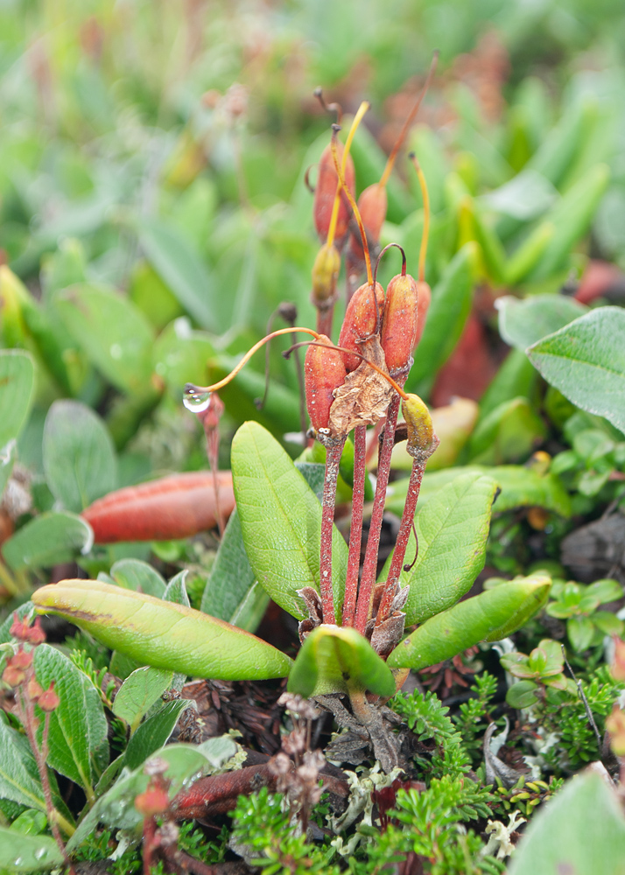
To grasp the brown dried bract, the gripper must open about 0.2 inches.
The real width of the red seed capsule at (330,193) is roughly 0.2 inches.
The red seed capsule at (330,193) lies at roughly 5.8 inches from the camera.
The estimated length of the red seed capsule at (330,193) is 0.6 inches.
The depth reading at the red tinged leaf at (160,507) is 6.2 inches.
